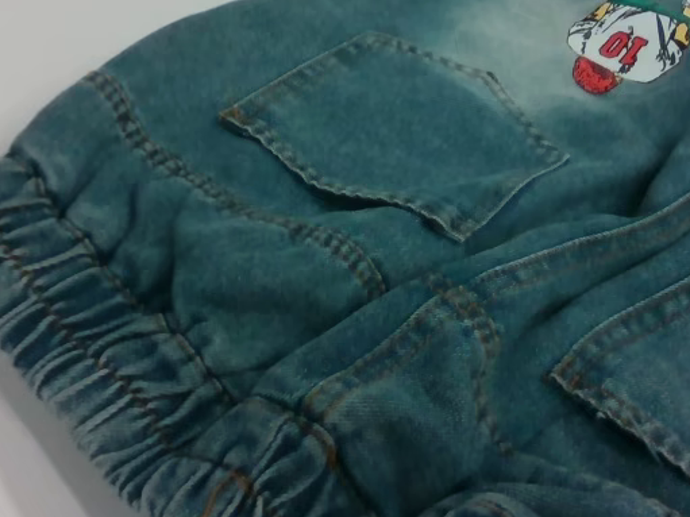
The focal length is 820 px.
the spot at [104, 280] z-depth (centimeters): 25.9
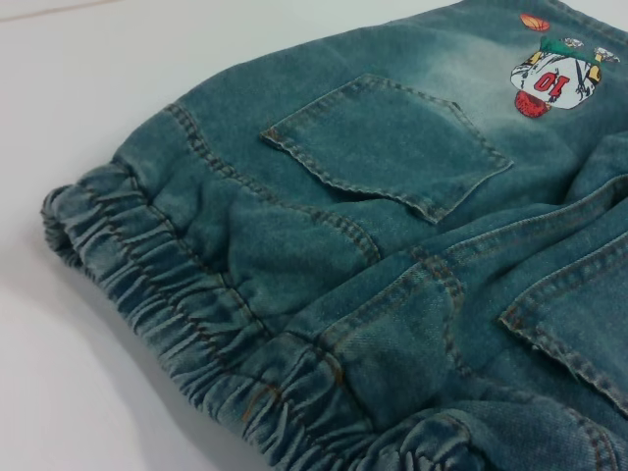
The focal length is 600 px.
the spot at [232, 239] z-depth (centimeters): 27.5
